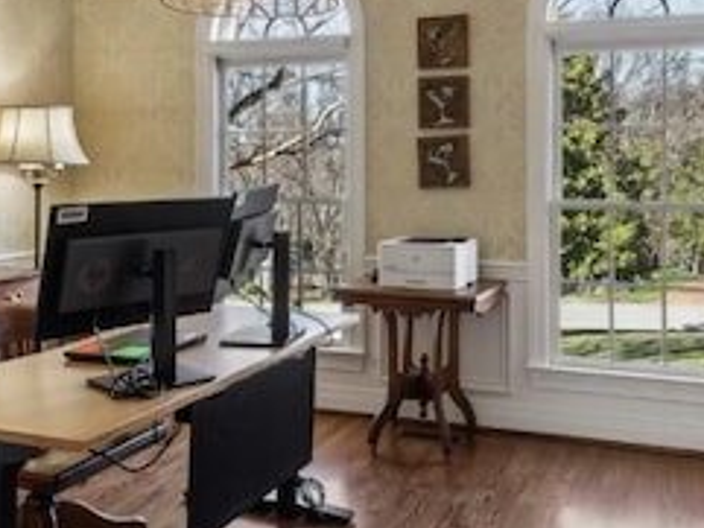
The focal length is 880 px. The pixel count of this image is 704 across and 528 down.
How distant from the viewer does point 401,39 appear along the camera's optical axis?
4398mm

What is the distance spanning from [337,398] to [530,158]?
1.62 metres

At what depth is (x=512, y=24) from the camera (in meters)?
4.18

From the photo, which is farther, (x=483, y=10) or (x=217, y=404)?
(x=483, y=10)

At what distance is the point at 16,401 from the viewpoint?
2.29 meters

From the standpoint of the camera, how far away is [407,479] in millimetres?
3854

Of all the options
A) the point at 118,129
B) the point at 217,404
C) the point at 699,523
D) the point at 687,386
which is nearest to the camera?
the point at 217,404

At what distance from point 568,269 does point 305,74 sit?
174 centimetres

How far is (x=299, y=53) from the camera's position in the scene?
467cm

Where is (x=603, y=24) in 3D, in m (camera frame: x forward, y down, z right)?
(4.04, -1.14, 1.20)

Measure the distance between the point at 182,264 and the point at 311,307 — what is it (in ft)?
7.85

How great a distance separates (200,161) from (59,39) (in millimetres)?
1108

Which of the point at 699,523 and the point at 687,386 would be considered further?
the point at 687,386

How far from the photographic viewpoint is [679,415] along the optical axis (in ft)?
13.6

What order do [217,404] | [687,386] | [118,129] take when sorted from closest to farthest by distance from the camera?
[217,404]
[687,386]
[118,129]

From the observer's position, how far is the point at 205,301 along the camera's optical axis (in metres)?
2.73

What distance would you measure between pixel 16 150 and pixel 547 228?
266 centimetres

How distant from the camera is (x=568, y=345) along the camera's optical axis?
4.39m

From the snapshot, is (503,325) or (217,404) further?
(503,325)

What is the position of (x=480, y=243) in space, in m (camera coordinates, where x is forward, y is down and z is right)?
(4.37, -0.12, 0.64)

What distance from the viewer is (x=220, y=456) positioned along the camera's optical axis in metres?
2.70

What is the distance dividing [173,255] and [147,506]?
1526mm

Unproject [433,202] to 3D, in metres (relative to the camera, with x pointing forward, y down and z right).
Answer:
(4.45, -0.32, 0.42)
